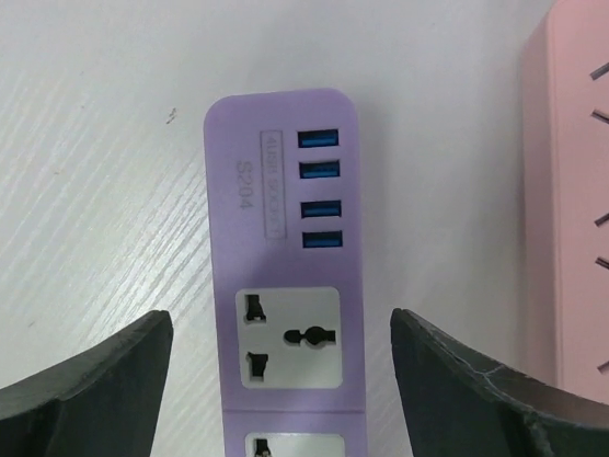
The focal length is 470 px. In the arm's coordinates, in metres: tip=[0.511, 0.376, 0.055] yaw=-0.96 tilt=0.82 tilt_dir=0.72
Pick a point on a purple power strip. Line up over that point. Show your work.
Purple power strip: pixel (280, 136)
Spot straight below the gripper: (279, 317)
Gap right in the image ~ 0.002 m
Gap up in the image ~ 0.056 m
Image right, in the arm's axes = (cos(yaw), sin(yaw)) = (cos(-0.96), sin(-0.96)) = (0.574, -0.819)
Image up, in the arm's axes = (-sin(yaw), cos(yaw)) = (0.819, 0.574)
Move = gap right * image right + gap up * image up = 0.002 * (0.574, -0.819) + 0.056 * (0.819, 0.574) = (0.047, 0.031) m
Goal = tip + move = (0.511, 0.376) + (0.047, 0.031) = (0.558, 0.407) m
Distance to move = sqrt(0.047**2 + 0.031**2) = 0.056 m
Lined up before moving (within 0.02 m)? 0.056 >= 0.02, so no
